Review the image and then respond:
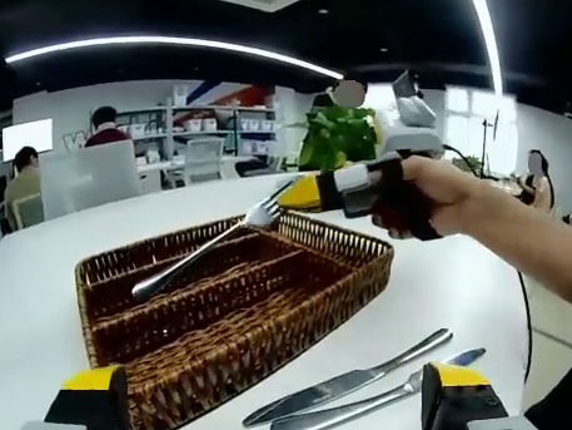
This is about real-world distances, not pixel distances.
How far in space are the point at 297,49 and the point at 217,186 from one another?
3.76 m

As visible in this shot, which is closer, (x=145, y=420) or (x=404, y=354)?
(x=145, y=420)

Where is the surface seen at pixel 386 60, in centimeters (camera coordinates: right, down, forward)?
(173.0, -269.7, 376.0)

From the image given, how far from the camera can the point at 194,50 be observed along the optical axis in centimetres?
346.4

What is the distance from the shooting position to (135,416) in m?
0.11

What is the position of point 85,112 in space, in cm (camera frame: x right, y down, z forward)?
(-324.4, -190.1, 325.1)

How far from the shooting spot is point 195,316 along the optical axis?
0.22m

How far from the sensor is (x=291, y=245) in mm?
332

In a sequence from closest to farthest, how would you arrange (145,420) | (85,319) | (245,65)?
(145,420) < (85,319) < (245,65)

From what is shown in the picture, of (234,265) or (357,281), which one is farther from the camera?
(234,265)

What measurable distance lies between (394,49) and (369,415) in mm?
4658

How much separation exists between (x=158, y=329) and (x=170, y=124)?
4555 mm

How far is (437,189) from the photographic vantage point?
0.22 meters

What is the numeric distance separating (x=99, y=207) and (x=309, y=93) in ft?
17.20

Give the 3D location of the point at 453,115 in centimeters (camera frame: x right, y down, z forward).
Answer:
(293.2, -184.7, 374.0)

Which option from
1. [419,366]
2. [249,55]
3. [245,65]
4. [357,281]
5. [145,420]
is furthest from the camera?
[245,65]

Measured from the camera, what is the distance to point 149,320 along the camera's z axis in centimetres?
19.0

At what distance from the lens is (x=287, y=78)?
5.00 metres

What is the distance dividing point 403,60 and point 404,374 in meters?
4.76

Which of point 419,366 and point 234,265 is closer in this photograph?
point 419,366

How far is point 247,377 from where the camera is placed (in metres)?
0.17

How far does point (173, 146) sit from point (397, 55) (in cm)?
405.8

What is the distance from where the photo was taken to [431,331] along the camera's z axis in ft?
0.76
